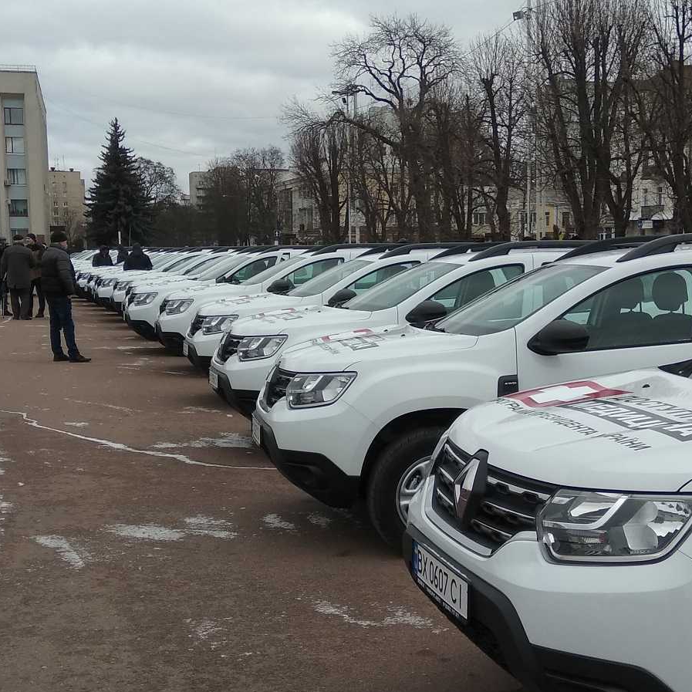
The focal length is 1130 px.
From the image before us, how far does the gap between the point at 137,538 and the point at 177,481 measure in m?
1.59

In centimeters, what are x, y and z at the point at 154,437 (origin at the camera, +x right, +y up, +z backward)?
(-168, -81, -999)

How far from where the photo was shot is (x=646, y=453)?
120 inches

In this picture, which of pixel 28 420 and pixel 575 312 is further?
pixel 28 420

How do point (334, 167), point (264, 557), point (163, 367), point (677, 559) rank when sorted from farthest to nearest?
point (334, 167) > point (163, 367) > point (264, 557) > point (677, 559)

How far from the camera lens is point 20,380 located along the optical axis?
14.3 m

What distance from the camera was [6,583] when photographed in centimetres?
574

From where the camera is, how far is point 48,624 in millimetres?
5122

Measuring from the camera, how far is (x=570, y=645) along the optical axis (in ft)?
9.65

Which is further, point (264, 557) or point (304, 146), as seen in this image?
point (304, 146)

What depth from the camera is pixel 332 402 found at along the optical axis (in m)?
6.18

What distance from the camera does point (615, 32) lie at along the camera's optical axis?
33.3m

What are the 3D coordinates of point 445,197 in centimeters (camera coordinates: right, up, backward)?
(431, 640, -4864)

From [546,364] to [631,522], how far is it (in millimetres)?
3396

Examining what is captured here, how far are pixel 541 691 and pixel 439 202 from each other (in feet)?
167

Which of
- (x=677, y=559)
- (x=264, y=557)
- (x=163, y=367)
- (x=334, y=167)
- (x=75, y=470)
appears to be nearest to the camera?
(x=677, y=559)

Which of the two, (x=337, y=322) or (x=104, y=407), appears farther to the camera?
(x=104, y=407)

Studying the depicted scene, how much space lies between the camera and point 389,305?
9.97 meters

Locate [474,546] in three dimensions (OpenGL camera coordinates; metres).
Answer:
(0.39, -0.61, -3.40)

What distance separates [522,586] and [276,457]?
343 centimetres

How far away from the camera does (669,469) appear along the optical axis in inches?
117

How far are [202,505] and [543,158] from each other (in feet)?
105

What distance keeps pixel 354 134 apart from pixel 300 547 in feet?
174
